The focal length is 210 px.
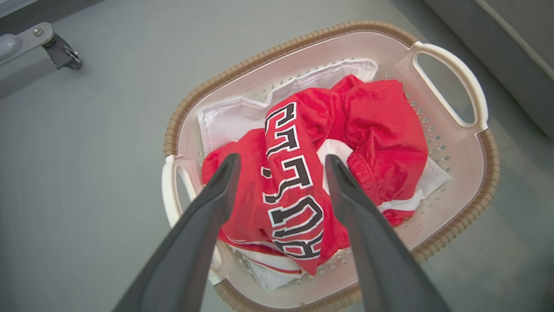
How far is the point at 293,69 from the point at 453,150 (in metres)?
0.203

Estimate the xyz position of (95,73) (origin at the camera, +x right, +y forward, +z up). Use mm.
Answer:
(-348, 391, 146)

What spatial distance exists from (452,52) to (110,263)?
70.9 centimetres

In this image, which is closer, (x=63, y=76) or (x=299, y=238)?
(x=299, y=238)

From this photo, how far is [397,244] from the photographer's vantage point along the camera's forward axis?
6.2cm

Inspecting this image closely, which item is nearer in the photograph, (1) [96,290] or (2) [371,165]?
(2) [371,165]

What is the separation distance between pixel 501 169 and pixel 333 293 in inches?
15.28

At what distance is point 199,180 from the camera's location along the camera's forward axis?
0.222 meters

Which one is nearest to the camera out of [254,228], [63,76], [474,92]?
[254,228]

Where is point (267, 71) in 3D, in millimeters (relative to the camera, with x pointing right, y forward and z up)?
(-11, 240, 88)

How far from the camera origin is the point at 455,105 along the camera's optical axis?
1.224ft

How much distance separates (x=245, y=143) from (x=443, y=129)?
222mm

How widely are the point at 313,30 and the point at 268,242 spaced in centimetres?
39.9

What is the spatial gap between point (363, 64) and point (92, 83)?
1.560ft

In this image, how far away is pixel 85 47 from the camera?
407 mm

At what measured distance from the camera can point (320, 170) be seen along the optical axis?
180 mm

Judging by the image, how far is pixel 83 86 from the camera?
383mm

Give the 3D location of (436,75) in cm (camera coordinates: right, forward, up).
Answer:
(29.9, 38.8, 13.8)

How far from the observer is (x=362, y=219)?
0.234 feet

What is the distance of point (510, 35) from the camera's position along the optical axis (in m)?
0.284

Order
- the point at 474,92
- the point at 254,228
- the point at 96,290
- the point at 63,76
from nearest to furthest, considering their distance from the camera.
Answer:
the point at 254,228, the point at 474,92, the point at 96,290, the point at 63,76

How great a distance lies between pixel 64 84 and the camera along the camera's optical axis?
0.385 m

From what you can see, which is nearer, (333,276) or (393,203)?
(333,276)
